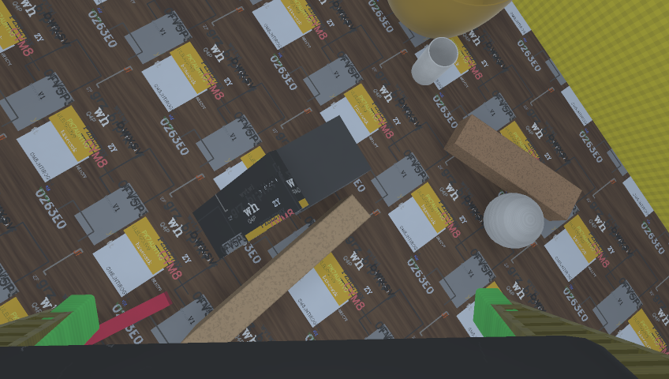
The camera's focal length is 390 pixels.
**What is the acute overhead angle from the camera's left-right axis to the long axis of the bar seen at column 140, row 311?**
~27°

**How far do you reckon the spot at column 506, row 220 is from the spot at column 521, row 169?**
~8 centimetres

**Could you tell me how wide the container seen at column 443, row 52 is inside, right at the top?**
~3 centimetres

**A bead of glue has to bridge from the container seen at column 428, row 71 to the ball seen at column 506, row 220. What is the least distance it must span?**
~16 centimetres

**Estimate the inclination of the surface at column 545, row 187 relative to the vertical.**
~90°

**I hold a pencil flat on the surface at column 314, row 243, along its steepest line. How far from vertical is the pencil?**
~90°

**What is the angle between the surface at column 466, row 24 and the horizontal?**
~85°

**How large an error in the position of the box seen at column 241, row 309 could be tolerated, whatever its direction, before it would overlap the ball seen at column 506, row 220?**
~15 centimetres

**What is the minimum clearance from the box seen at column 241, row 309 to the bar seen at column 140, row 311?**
~4 centimetres

